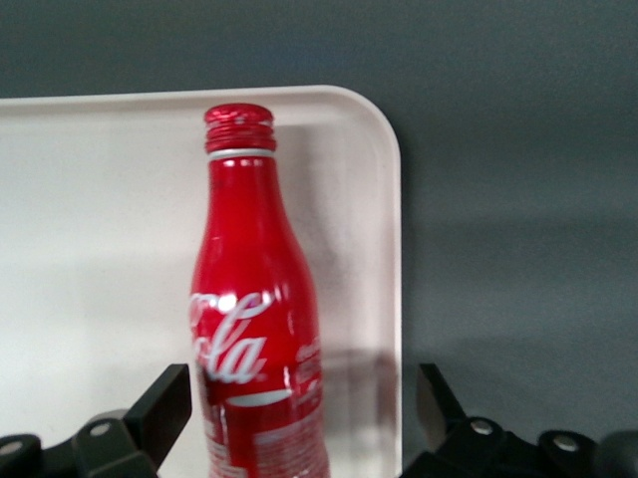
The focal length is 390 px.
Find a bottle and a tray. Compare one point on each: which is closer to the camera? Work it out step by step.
Bottle: pixel (253, 299), depth ≈ 13.7 cm
Tray: pixel (105, 193), depth ≈ 18.6 cm
Compare the depths: 13.7 < 18.6
Answer: bottle
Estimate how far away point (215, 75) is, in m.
0.181
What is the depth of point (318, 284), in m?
0.182
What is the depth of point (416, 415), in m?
0.185
